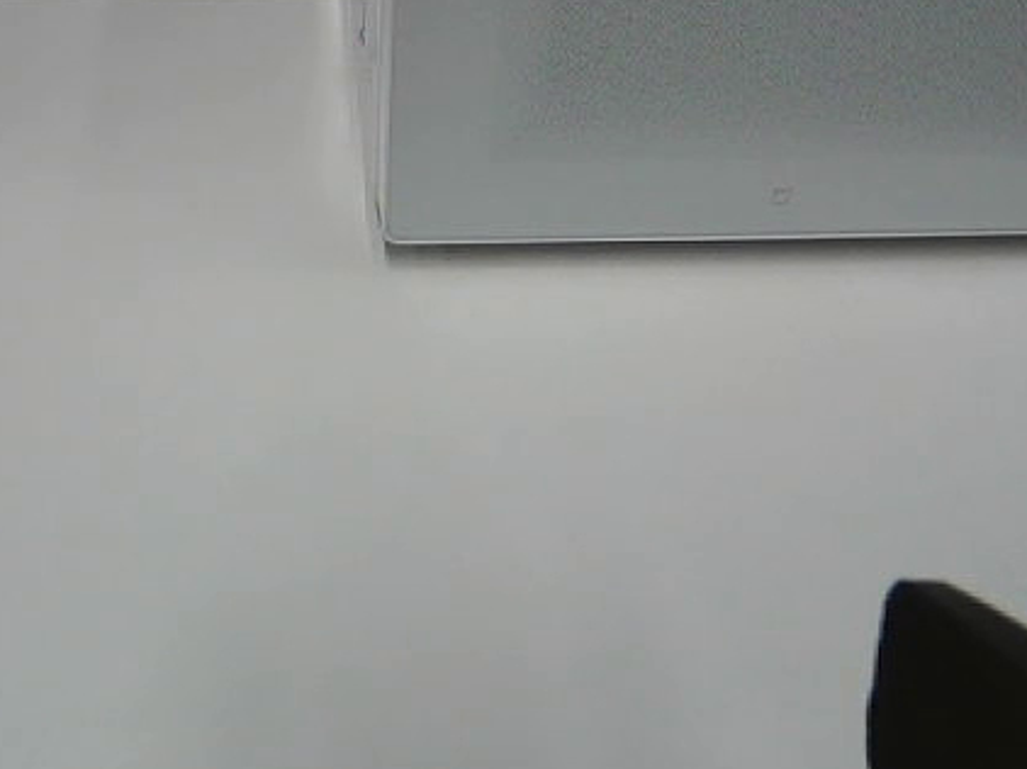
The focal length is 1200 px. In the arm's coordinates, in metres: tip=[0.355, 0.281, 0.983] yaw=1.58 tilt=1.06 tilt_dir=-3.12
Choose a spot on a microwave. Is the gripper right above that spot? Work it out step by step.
Microwave: pixel (777, 25)
Where the gripper would land: below the picture
Error right in the picture ~ 0.135 m
Error up in the picture ~ 0.320 m
Picture right, in the arm's axes = (cos(yaw), sin(yaw)) = (cos(1.58), sin(1.58)) = (-0.009, 1.000)
Picture up, in the arm's axes = (-sin(yaw), cos(yaw)) = (-1.000, -0.009)
Move = error right * picture right + error up * picture up = 0.135 * (-0.009, 1.000) + 0.320 * (-1.000, -0.009) = (-0.321, 0.132) m
Goal = tip + move = (0.355, 0.281) + (-0.321, 0.132) = (0.034, 0.413) m
Length of the move = sqrt((-0.321)**2 + 0.132**2) = 0.347 m
Lined up (within 0.02 m)? 0.347 >= 0.02, so no
